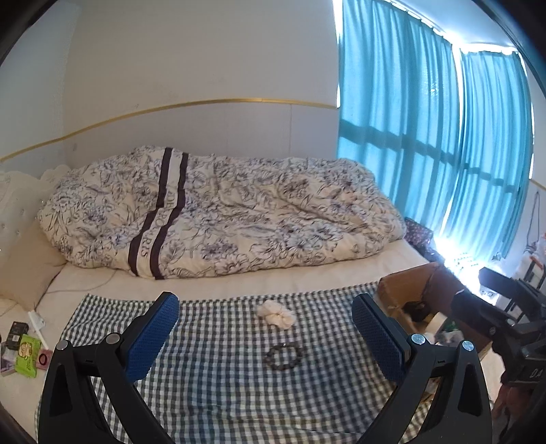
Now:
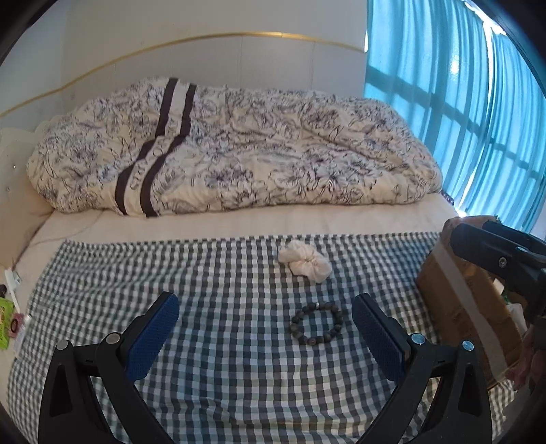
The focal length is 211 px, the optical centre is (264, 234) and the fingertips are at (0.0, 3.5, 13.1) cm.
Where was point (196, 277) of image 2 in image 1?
[199, 328]
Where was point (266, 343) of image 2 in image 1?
[249, 369]
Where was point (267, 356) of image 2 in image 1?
[249, 377]
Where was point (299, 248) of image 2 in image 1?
[270, 306]
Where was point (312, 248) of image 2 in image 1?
[280, 305]
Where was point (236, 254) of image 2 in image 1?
[227, 311]
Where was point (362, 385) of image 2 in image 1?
[317, 396]
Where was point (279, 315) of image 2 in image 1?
[258, 351]
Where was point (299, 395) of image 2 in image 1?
[272, 401]
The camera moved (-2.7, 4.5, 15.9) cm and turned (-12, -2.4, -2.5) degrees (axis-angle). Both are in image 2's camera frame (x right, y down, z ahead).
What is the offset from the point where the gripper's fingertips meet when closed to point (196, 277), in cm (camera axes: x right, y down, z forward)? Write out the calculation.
Match in image 1: (199, 328)
Lens distortion: too large to triangulate
Estimated depth ≈ 33.9 cm
Right of the camera ≈ -11.6 cm
Down from the camera ≈ 7.3 cm
From the fingertips = (right, down, depth) - fingertips = (-11.6, 7.3, 33.9) - (0.0, 3.5, 13.1) = (-11.6, 3.8, 20.8) cm
Between the fingers? no
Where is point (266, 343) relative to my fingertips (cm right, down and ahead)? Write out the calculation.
Match in image 1: (249, 369)
Lens distortion: too large to triangulate
Estimated depth ≈ 26.0 cm
Right of the camera ≈ 0.3 cm
Down from the camera ≈ 14.8 cm
From the fingertips = (right, down, depth) - fingertips = (0.3, 14.8, 26.0) - (0.0, 3.5, 13.1) = (0.3, 11.3, 12.9) cm
Between the fingers? no
